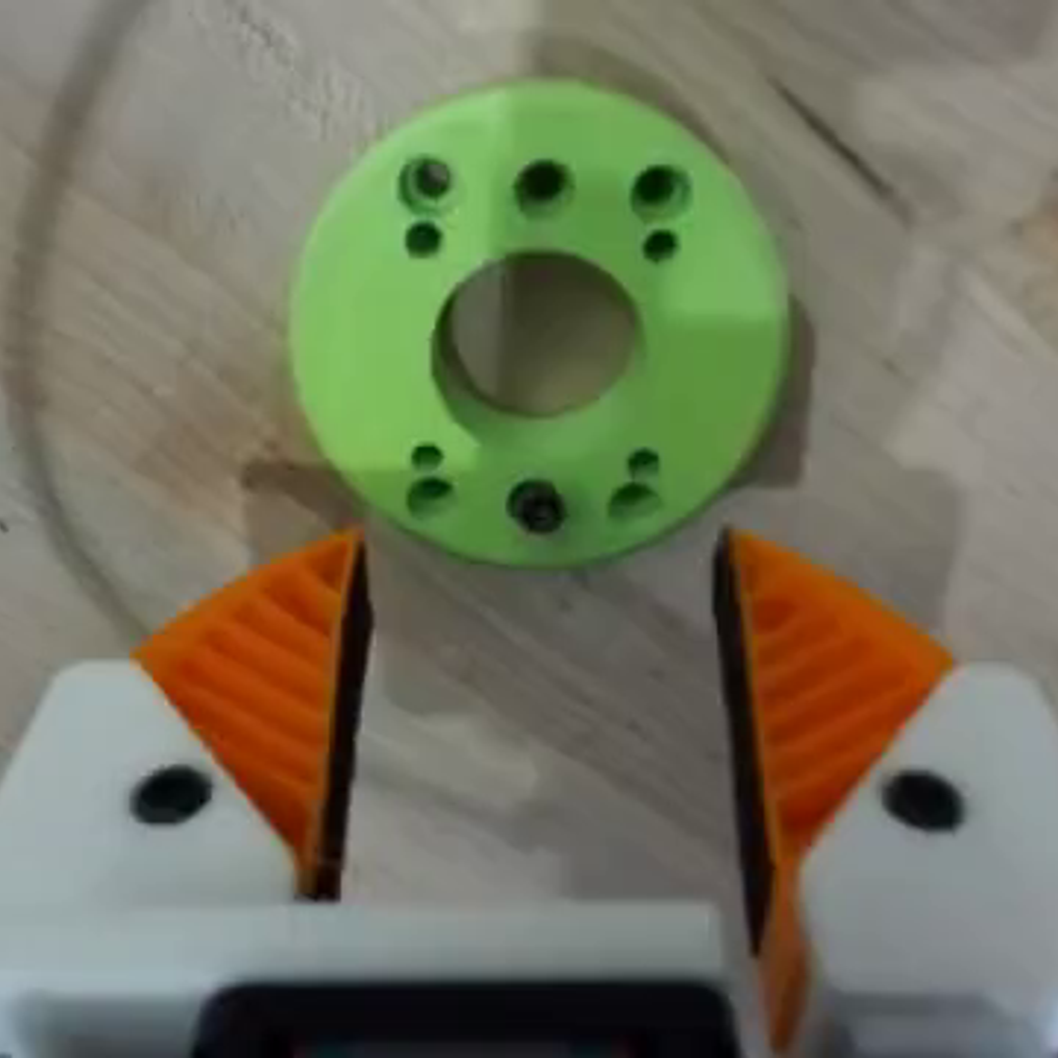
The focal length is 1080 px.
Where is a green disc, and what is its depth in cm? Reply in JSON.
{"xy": [542, 166], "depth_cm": 18.1}
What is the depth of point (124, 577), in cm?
23.4
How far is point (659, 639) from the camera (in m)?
0.240
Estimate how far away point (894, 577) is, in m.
0.232
